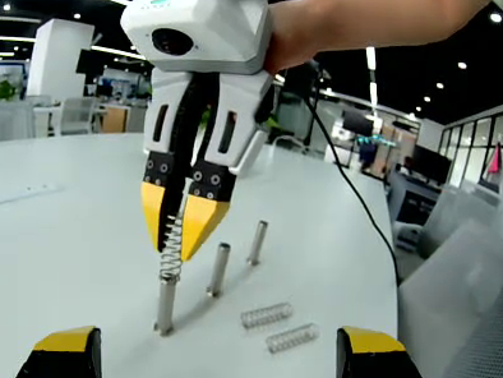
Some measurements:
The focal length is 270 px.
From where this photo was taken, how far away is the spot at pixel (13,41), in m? 3.59
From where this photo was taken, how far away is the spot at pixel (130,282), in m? 0.24
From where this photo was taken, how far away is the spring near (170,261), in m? 0.17
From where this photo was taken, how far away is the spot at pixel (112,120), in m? 4.29
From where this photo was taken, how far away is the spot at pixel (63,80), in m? 4.36
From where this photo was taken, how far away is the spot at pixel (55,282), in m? 0.20
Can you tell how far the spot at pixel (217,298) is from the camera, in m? 0.26
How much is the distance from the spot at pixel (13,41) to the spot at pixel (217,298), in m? 7.08
